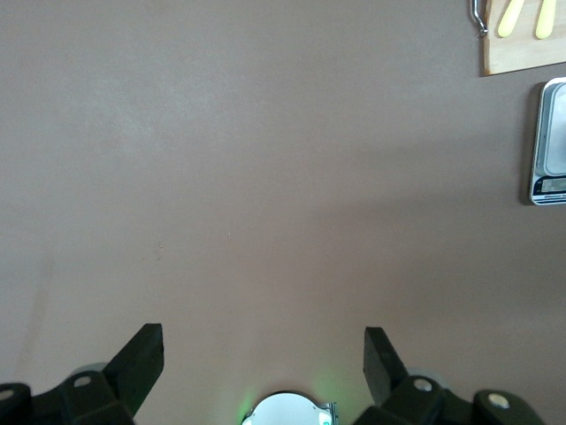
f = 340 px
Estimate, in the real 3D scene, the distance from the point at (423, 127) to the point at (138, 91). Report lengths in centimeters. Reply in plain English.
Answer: About 47 centimetres.
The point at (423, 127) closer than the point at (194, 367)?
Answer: Yes.
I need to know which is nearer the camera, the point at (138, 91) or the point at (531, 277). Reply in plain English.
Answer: Looks like the point at (138, 91).
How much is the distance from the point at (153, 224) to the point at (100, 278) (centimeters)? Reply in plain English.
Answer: Somewhere around 15 centimetres.
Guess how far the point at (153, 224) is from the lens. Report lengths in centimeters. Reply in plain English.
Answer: Approximately 62 centimetres.
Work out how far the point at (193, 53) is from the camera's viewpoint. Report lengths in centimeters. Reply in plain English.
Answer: 54 centimetres.
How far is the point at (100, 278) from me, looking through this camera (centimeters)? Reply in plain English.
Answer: It's 64 centimetres away.
